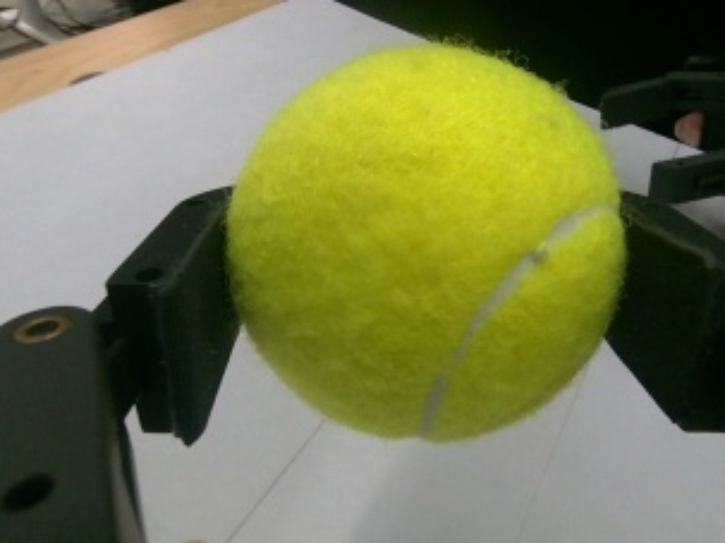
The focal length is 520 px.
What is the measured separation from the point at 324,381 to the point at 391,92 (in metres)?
0.037

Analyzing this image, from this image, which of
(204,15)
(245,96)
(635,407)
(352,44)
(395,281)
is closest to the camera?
(395,281)

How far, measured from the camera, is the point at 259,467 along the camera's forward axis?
21.3cm

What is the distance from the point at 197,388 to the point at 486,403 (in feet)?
0.134

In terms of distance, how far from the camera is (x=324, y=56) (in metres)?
0.461

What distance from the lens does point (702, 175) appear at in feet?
0.821

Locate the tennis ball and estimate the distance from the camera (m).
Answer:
[427,238], 0.058 m

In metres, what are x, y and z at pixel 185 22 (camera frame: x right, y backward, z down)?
(-0.173, -0.512, -0.244)

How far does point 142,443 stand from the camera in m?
0.213

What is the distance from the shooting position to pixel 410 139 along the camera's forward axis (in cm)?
5.9

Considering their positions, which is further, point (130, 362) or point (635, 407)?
point (635, 407)

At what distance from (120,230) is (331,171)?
0.262 meters

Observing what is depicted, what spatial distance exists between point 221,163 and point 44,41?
1787mm

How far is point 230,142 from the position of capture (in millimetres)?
357

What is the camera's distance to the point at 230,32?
1.538 ft

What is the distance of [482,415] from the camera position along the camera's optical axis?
68mm

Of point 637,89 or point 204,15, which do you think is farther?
point 204,15

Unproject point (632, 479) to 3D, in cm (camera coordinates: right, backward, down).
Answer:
(12.2, -22.9, 9.4)
